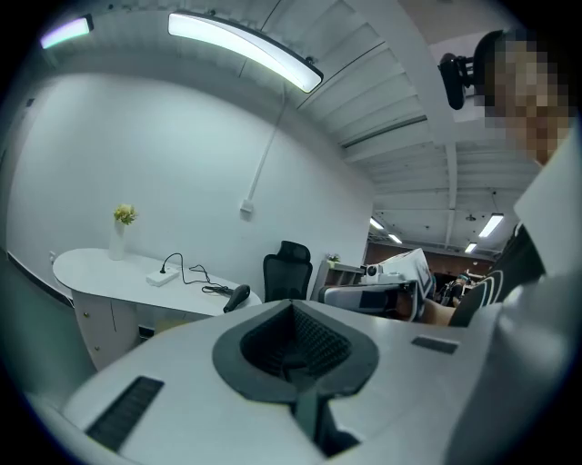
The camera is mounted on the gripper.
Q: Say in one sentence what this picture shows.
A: A fisheye view of a white-walled indoor space with a curved white desk, a black office chair, and a dark gripper-like device in the foreground.
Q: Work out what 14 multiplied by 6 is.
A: 14 multiplied by 6 is 84.
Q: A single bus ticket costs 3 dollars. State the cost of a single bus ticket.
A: A single bus ticket costs 3 dollars.
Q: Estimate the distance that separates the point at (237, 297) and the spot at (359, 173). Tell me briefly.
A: Straight line: 7.2 feet.
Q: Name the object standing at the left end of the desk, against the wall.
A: It is a white vase holding yellowish flowers.
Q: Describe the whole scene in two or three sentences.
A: The wide-angle view shows an indoor workspace with a plain white wall and bright ceiling lights. A white desk with a few items on it stands by the wall, with a black chair nearby. A person with a blurred-out face is partly visible at the upper right, and a dark device fills the lower middle.
